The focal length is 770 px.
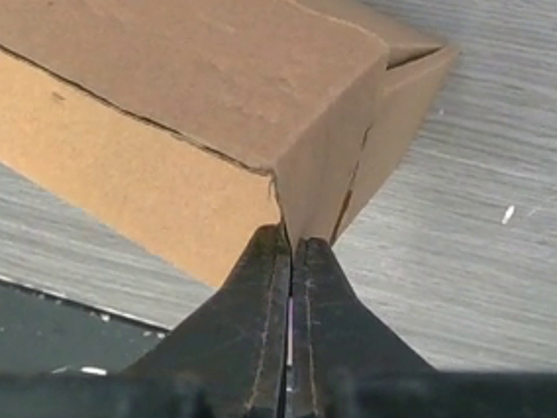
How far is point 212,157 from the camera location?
0.15 m

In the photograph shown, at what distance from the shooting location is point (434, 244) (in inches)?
13.70

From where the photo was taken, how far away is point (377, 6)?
33.8 cm

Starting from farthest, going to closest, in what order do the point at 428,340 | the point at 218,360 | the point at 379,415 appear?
the point at 428,340
the point at 218,360
the point at 379,415

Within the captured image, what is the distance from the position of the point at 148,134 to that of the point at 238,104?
1.9cm

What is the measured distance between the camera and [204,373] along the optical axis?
0.08 m

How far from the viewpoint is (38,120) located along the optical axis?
17.1cm

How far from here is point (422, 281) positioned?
352 mm

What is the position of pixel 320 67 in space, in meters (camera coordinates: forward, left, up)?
(0.164, -0.009, 0.031)

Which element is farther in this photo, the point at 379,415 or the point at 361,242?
the point at 361,242

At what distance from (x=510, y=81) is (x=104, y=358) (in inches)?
9.44

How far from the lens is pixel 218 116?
6.10 inches

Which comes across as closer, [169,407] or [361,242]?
[169,407]

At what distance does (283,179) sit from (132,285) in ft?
0.83

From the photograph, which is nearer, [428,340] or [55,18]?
[55,18]

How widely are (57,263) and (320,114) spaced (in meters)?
0.27

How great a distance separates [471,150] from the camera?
337 millimetres

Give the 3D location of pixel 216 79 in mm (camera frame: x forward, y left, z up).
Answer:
(161, 13, 27)

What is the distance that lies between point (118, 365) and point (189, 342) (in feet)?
1.04

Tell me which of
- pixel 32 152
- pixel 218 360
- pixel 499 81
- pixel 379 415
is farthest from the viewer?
pixel 499 81

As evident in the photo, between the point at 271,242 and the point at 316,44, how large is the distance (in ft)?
0.17

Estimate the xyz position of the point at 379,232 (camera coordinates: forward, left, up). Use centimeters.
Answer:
(35.3, -4.6, -1.0)

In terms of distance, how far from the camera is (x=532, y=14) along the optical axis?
1.058 ft
